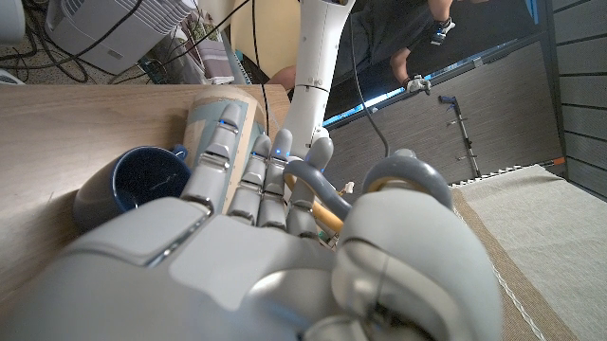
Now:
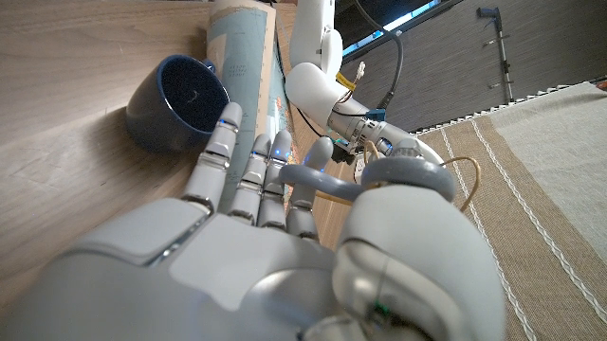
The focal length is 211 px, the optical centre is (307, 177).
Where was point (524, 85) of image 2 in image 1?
[486, 159]
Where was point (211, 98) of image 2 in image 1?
[177, 184]
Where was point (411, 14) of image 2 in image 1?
[386, 95]
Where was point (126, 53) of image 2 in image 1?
[95, 134]
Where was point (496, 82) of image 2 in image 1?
[462, 155]
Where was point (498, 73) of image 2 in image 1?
[463, 147]
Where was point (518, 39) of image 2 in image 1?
[475, 121]
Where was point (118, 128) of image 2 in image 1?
[61, 214]
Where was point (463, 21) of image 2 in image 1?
[428, 104]
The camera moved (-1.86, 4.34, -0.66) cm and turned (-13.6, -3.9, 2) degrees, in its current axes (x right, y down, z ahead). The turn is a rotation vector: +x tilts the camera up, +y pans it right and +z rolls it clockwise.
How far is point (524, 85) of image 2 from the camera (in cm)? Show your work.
Same point in image 1: (486, 159)
Lens distortion: small, but non-square pixels can throw off triangulation
Depth ≈ 154.1 cm
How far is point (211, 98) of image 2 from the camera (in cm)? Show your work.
Same point in image 1: (177, 184)
Lens distortion: small, but non-square pixels can throw off triangulation
Depth ≈ 26.5 cm
